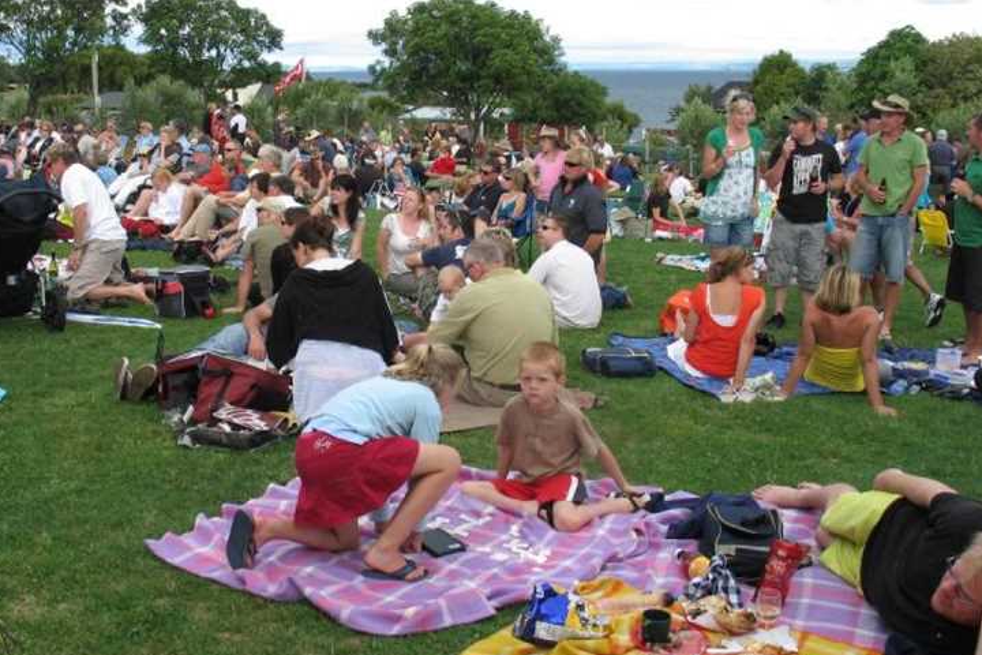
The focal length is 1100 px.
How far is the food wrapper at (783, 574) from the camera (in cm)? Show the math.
Edges: (801, 542), (779, 603)
True size parallel to the image plane ≈ 25.6 cm
Size in pixels = sqrt((801 - 779)^2 + (603 - 542)^2) = 65 px
Depth = focal length * true size / size in pixels = 1100 * 25.6 / 65 = 433.2 cm
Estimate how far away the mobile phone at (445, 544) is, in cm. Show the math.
Edges: (420, 545), (466, 545)
True size parallel to the image plane ≈ 20.6 cm
Size in pixels = 466 - 420 = 46 px
Depth = focal length * true size / size in pixels = 1100 * 20.6 / 46 = 492.6 cm
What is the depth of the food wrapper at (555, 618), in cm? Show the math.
Edges: (514, 624), (608, 624)
True size parallel to the image plane ≈ 34.6 cm
Size in pixels = 608 - 514 = 94 px
Depth = focal length * true size / size in pixels = 1100 * 34.6 / 94 = 404.9 cm
